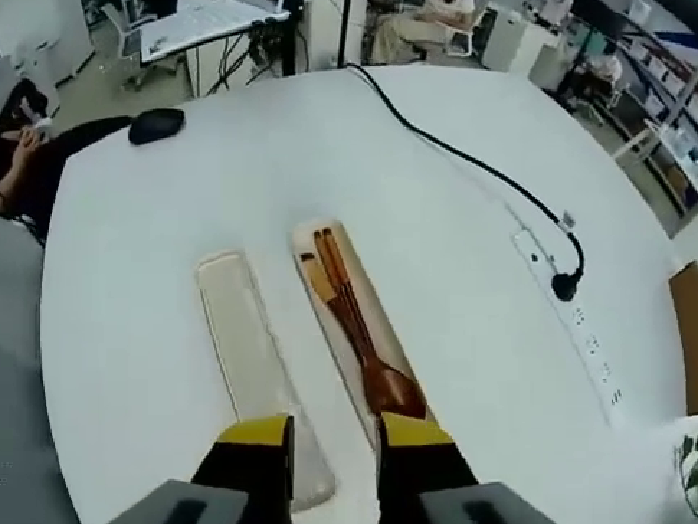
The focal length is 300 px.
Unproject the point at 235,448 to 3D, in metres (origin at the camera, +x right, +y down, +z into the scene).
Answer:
(-0.035, 0.058, 0.077)

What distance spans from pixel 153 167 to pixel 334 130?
25.8cm

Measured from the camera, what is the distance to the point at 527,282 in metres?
0.309

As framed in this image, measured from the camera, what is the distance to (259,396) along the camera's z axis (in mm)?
220

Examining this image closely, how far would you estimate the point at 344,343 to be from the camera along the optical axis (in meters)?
0.248

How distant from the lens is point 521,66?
256.1 centimetres

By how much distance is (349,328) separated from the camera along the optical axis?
0.817 feet

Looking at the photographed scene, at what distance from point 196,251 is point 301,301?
0.122m

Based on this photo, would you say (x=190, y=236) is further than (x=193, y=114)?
No

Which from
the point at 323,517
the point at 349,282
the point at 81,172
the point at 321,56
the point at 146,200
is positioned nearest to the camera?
the point at 323,517

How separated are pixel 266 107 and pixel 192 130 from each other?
0.121 metres

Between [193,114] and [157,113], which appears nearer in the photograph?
[157,113]

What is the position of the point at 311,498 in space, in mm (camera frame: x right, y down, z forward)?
(-26, 182, 181)

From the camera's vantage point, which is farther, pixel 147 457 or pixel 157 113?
pixel 157 113

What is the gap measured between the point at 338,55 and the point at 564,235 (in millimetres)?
1788

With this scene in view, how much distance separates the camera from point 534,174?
421 millimetres

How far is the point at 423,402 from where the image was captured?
0.209m

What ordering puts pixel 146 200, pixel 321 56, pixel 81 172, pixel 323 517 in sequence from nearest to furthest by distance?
pixel 323 517 → pixel 146 200 → pixel 81 172 → pixel 321 56

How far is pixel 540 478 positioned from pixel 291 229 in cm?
36.5

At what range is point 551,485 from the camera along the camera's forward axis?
0.631 ft

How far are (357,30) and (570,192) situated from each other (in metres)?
1.913

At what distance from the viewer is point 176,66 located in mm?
2039

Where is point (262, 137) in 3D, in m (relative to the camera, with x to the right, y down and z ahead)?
(-0.115, -0.171, 0.379)
